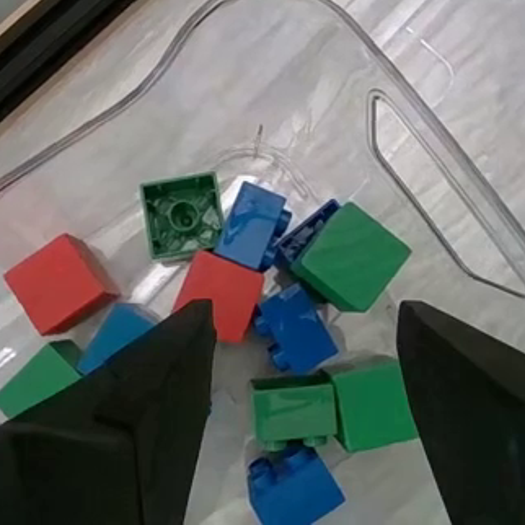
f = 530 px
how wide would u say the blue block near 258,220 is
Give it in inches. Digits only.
0.8
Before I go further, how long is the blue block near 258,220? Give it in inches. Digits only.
1.2
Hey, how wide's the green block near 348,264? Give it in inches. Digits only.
1.2
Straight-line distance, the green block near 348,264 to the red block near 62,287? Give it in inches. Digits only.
4.4
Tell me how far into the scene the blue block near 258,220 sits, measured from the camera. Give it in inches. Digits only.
8.3
